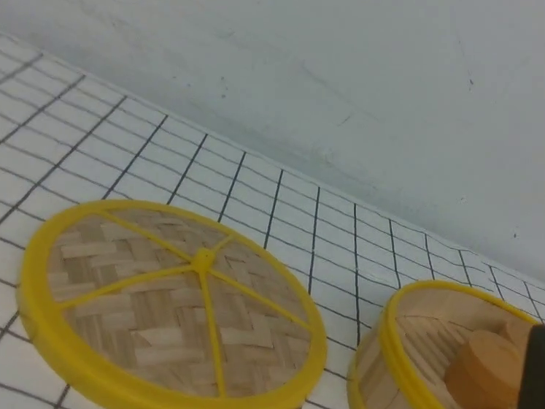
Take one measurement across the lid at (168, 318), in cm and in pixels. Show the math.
True size ≈ 20.8 cm
Edges: (26, 264), (318, 376)
Apparent size = √((318 - 26)² + (376 - 264)²) = 313 px
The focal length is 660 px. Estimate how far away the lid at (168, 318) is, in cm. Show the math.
Distance = focal length · true size / apparent size = 660 · 20.8 / 313 = 43.9 cm
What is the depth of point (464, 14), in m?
0.70
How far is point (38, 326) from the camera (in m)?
0.39
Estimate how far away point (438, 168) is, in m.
0.78
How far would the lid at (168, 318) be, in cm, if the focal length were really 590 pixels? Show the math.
Distance = focal length · true size / apparent size = 590 · 20.8 / 313 = 39.2 cm
